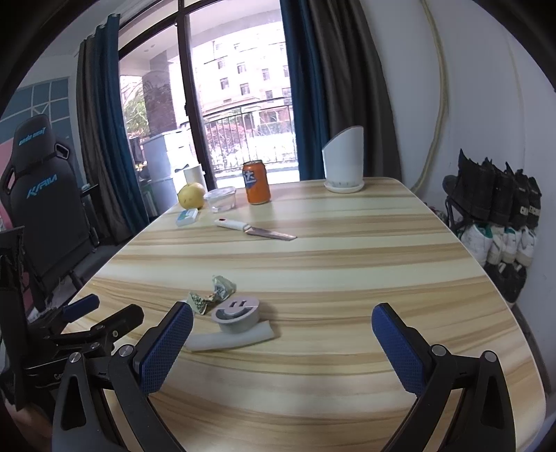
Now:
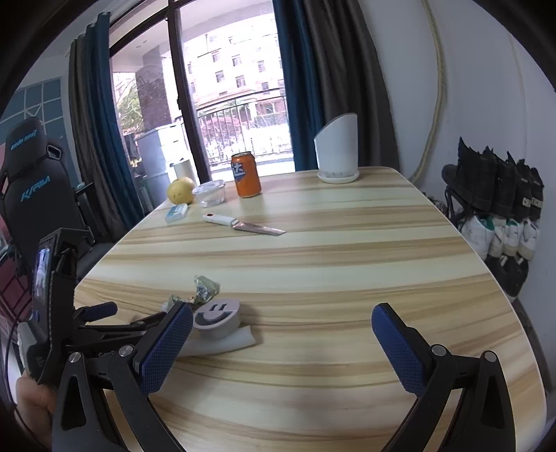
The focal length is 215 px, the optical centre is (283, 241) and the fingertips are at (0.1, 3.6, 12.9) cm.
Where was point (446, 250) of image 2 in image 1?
[445, 255]
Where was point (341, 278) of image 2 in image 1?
[348, 279]
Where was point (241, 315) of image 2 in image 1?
[259, 312]
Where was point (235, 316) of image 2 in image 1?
[255, 312]
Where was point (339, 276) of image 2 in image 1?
[346, 277]
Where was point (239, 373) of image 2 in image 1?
[256, 364]
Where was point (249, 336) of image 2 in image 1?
[268, 330]
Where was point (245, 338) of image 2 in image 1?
[265, 332]
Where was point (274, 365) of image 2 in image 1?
[288, 356]
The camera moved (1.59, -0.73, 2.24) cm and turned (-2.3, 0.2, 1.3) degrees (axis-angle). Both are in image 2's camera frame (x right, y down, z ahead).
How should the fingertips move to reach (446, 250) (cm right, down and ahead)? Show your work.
Same point in image 1: (445, 255)
Lens distortion: too large to triangulate
Estimated depth ≈ 24.8 cm
Right of the camera ≈ 23.9 cm
Down from the camera ≈ 1.3 cm
From the fingertips = (right, down, depth) − fingertips = (23.9, 1.3, 24.8) − (0.1, 3.6, 12.9) = (23.8, -2.3, 11.9) cm
Between the fingers? no
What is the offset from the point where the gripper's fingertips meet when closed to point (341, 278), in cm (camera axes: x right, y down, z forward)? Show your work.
Same point in image 1: (348, 279)
Lens distortion: small
Corrected for the turn = (348, 279) rotated by (2.3, -0.2, -1.3) degrees = (348, 269)
Shift in y = 269 − 278 = -9 px, too small to triangulate
Estimated depth ≈ 25.0 cm
Right of the camera ≈ 7.0 cm
Down from the camera ≈ 4.5 cm
From the fingertips = (right, down, depth) − fingertips = (7.0, 4.5, 25.0) − (0.1, 3.6, 12.9) = (6.9, 0.9, 12.1) cm
Between the fingers? no
